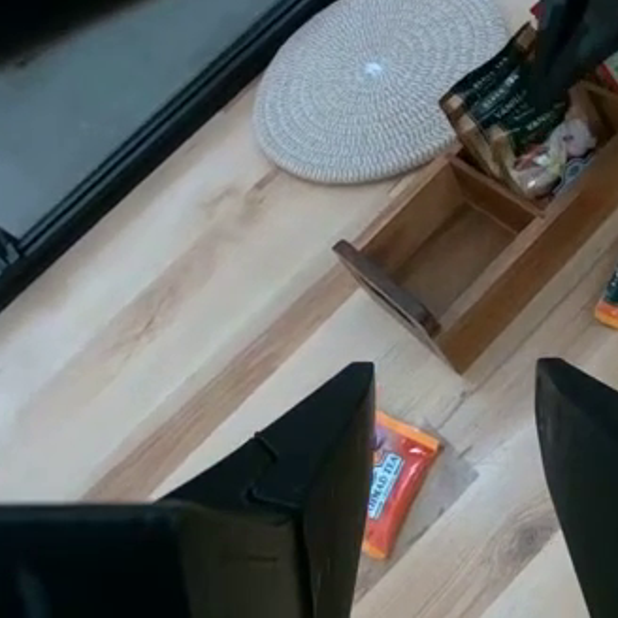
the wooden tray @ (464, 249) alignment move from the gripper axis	2.4 centimetres to the right; 4.6 centimetres down
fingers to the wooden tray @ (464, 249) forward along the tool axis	24.1 centimetres
